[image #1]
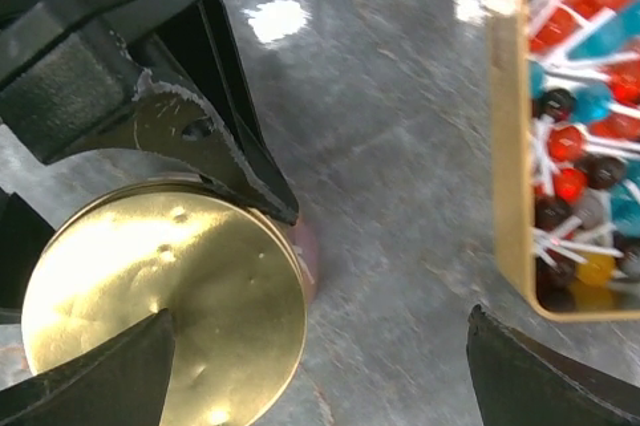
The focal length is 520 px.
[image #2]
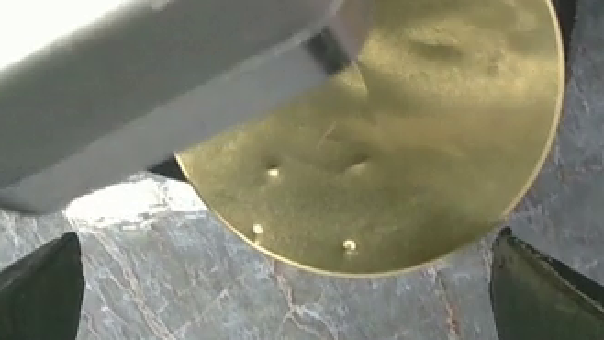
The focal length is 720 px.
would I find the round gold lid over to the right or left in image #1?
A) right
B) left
B) left
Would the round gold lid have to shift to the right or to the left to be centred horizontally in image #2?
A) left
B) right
A) left
